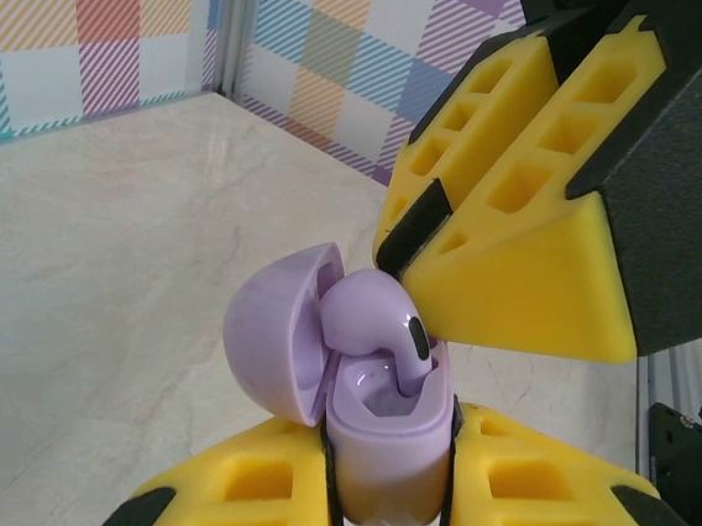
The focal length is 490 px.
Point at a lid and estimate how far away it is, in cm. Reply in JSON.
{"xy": [278, 354], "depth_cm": 6.7}
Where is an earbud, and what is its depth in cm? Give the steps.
Position in the image: (368, 313)
Edge pixels: (328, 291), (429, 356)
Size in the image = √((429 - 328)² + (356 - 291)²) = 120 px
True size ≈ 2.0 cm
Depth = focal length · true size / size in the image = 490 · 2.0 / 120 = 8.2 cm
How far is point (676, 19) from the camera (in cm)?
7.7
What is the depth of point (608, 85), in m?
0.085
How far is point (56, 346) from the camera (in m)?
0.353
